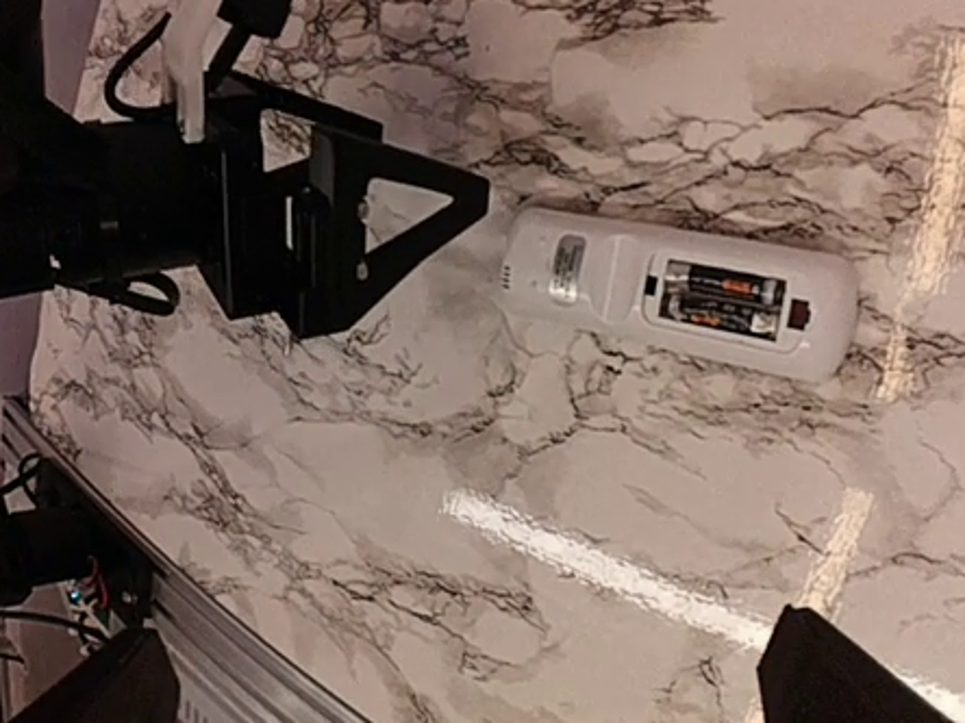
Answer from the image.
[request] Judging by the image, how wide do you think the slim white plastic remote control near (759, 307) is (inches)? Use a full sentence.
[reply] The real-world width of the slim white plastic remote control near (759, 307) is close to 1.7 inches.
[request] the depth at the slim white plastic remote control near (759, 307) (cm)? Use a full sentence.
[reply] From the lens, the slim white plastic remote control near (759, 307) is about 24.5 centimeters away.
